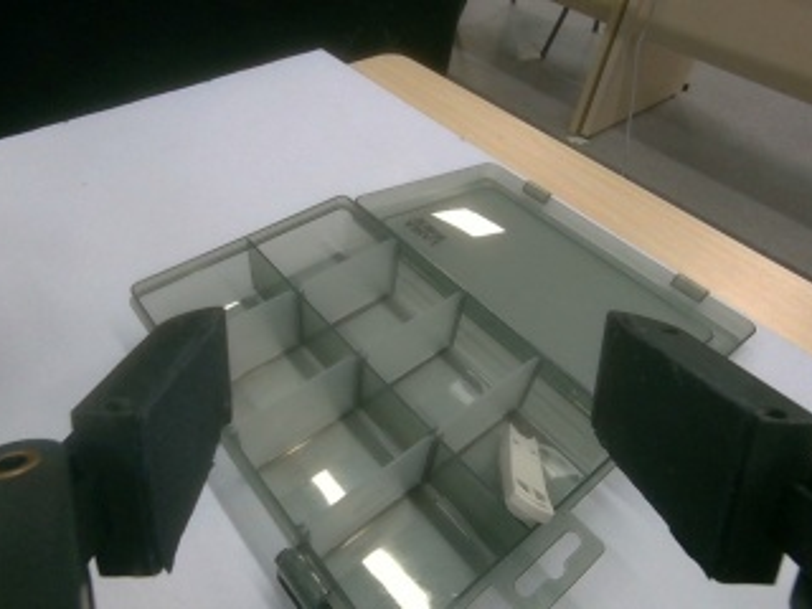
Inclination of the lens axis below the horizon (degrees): 47
